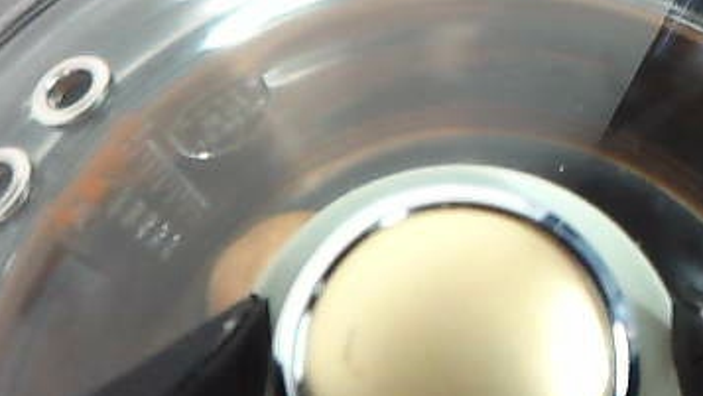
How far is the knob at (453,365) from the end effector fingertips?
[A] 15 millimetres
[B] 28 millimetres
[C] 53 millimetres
A
